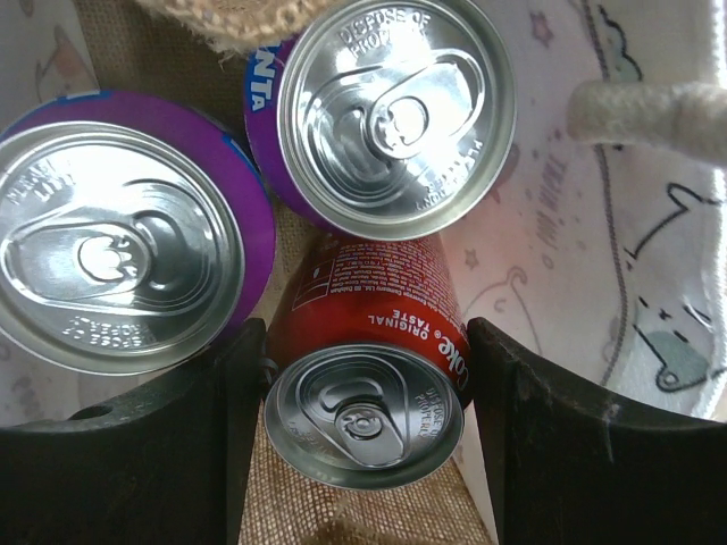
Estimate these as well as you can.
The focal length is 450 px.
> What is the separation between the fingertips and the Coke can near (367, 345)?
About 3.8 centimeters.
